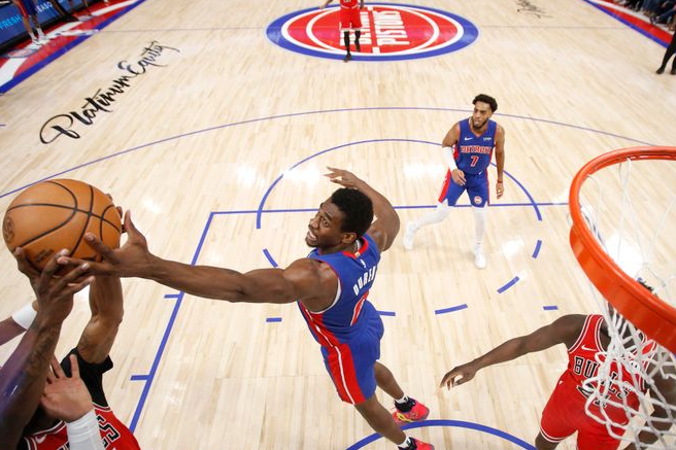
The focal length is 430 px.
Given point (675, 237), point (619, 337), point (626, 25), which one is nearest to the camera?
point (619, 337)

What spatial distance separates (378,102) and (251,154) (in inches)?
106

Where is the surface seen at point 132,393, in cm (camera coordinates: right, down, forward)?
(-161, 133, 345)

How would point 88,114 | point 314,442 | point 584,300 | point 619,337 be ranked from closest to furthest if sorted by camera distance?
1. point 619,337
2. point 314,442
3. point 584,300
4. point 88,114

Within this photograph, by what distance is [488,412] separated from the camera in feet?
10.6

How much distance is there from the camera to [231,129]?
23.3ft

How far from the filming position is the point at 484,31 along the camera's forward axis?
1101 cm

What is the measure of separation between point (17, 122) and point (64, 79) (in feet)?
5.94

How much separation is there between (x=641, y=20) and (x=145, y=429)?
50.3 ft

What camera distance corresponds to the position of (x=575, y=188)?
210cm

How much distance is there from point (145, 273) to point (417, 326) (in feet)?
9.51

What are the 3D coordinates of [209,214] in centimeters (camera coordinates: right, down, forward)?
(-156, -13, 531)

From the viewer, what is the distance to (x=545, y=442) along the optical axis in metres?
2.61

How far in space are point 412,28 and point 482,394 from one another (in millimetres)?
10230

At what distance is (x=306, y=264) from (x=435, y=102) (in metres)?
6.53

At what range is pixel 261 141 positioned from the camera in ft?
22.2

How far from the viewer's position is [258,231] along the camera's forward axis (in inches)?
198

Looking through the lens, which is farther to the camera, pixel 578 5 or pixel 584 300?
pixel 578 5

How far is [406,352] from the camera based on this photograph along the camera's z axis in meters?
3.68

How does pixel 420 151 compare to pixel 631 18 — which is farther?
pixel 631 18

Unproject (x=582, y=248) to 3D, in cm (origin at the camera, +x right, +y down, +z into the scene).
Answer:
(106, 10, 183)

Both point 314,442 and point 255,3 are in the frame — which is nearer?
point 314,442

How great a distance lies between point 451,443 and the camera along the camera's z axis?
3057 mm
